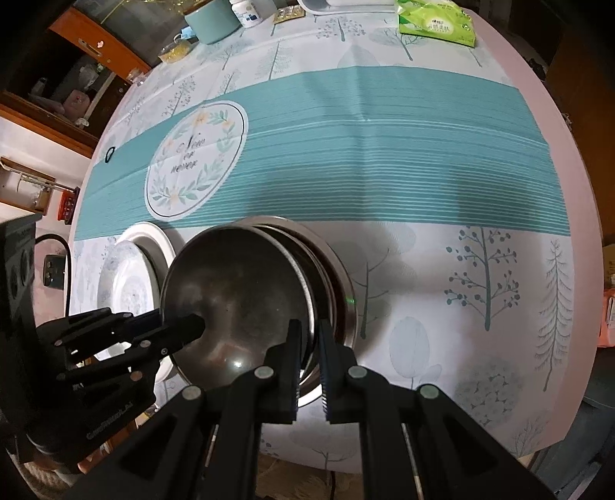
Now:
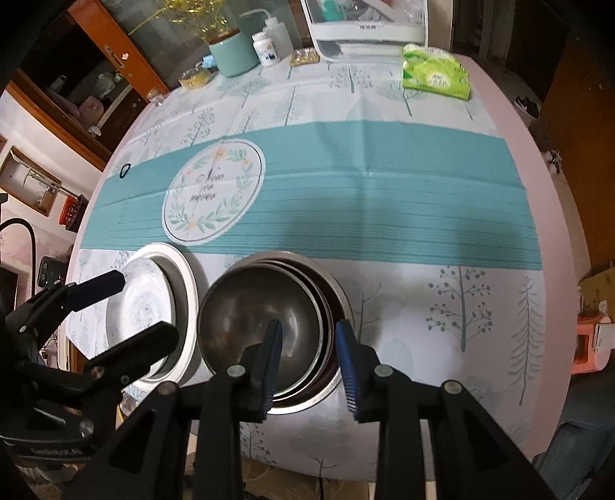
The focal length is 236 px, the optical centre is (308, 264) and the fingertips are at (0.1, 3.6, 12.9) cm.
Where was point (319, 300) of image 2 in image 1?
[304, 269]
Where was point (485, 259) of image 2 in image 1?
[508, 219]
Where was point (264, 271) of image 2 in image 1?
[238, 235]
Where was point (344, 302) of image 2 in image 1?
[342, 272]
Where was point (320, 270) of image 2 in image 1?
[308, 236]
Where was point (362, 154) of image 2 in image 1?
[357, 100]
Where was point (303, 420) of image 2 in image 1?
[304, 411]
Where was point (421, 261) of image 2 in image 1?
[435, 220]
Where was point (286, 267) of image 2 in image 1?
[265, 229]
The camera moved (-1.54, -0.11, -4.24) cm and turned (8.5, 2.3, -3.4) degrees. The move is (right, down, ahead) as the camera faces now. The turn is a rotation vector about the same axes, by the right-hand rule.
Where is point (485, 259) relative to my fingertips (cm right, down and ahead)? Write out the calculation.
Same point in image 1: (508, 219)
Lens distortion: too large to triangulate
Depth ~ 21.4 cm
Right of the camera ~ 20.4 cm
Down from the camera ~ -0.7 cm
Offset = (right, down, depth) - fingertips = (20.4, -0.7, 21.4) - (0.1, 3.6, 12.9) = (20.3, -4.3, 8.5) cm
Between the fingers? no
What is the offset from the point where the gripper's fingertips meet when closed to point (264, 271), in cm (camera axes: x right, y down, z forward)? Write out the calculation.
Same point in image 1: (238, 235)
Lens distortion: small
With the camera's turn undone = (238, 235) rotated by (-8.5, -2.3, 3.4) degrees = (229, 266)
Parallax in x = 229 - 264 = -35 px
Pixels from centre = 229 - 308 = -79 px
Depth = (focal length * move right - pixels from centre * move ahead) / parallax = (236 * (-1.54) - (-79) * (-4.24)) / (-35) = (-363.44 - 334.96) / (-35) = -698.4 / (-35) = 20.0 cm
Right of the camera = (x - centre x) * depth / focal length = (264 - 308) * 20.0 / 236 = -3.7 cm
Down from the camera = (y - centre y) * depth / focal length = (271 - 264) * 20.0 / 236 = 0.6 cm
Offset = (right, down, depth) - fingertips = (-3.7, 0.6, 20.0) - (0.1, 3.6, 12.9) = (-3.8, -3.0, 7.1) cm
Between the fingers? no
